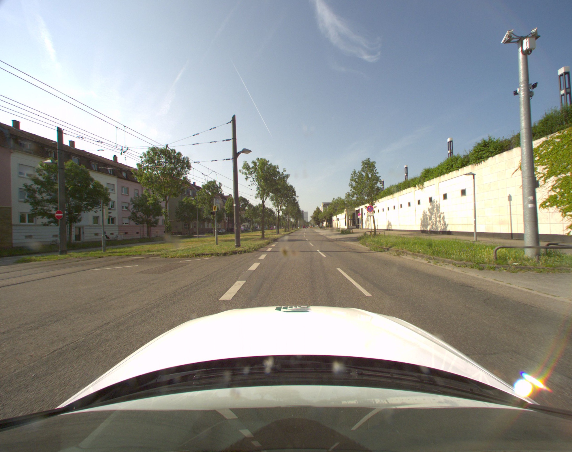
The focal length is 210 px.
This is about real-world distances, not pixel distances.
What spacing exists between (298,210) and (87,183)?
5505 cm

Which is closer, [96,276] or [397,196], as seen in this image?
[96,276]

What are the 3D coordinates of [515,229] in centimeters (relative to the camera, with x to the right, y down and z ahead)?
(1463, 32, 1387)

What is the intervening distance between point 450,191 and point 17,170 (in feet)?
166

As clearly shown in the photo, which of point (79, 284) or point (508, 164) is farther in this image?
point (508, 164)

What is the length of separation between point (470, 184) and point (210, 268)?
20.8m

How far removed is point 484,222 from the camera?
16287 millimetres

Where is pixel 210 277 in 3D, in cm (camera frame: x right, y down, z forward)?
(-250, 164, 674)

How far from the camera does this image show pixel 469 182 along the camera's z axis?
17.6 m

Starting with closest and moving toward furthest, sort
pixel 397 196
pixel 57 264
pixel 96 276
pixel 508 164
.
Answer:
pixel 96 276
pixel 57 264
pixel 508 164
pixel 397 196

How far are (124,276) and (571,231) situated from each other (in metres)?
20.2

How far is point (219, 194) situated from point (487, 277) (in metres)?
37.3

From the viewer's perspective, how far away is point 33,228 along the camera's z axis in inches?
1128

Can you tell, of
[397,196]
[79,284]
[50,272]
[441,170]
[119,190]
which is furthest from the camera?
[119,190]

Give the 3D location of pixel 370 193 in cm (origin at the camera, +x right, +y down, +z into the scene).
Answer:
(785, -300, 2085)

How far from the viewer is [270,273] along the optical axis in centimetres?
723

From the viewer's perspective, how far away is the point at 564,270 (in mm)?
5950

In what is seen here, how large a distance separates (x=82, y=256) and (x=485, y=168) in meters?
28.2

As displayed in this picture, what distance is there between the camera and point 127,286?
586 centimetres

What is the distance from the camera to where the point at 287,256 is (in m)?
11.2

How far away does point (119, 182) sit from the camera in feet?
139

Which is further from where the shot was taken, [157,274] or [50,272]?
[50,272]

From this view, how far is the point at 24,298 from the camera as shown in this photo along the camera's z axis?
4.88 meters
